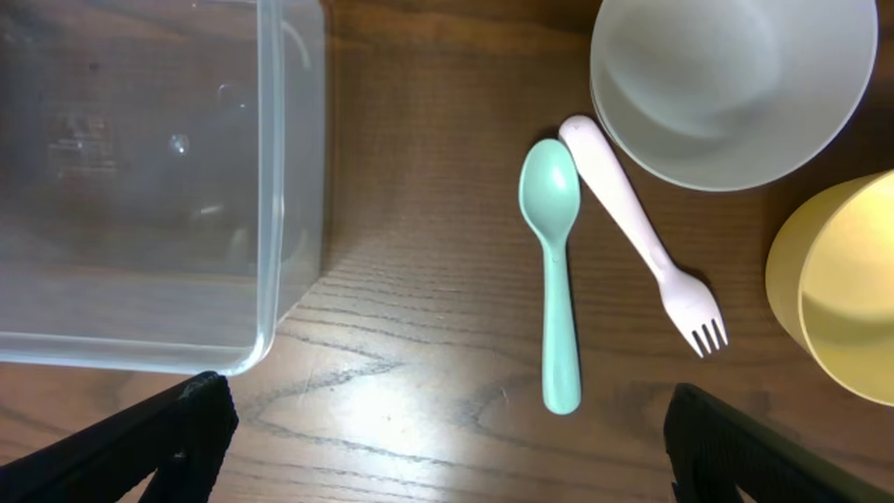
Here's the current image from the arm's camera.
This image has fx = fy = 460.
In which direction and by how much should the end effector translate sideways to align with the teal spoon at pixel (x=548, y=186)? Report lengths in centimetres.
5.7 centimetres right
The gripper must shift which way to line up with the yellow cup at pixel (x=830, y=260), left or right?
right
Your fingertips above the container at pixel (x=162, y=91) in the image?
no
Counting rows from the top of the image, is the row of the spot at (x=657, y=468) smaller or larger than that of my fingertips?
larger
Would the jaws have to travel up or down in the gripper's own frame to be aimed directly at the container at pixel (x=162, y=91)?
up
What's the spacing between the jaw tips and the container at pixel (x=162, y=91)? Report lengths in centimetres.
approximately 26.2 centimetres
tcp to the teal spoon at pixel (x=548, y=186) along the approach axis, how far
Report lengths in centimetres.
approximately 17.1 centimetres
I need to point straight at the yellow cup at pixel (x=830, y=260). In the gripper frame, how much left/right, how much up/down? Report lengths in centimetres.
21.4 centimetres right, 3.8 centimetres down
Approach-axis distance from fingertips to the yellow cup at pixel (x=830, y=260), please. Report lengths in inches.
approximately 6.1 inches
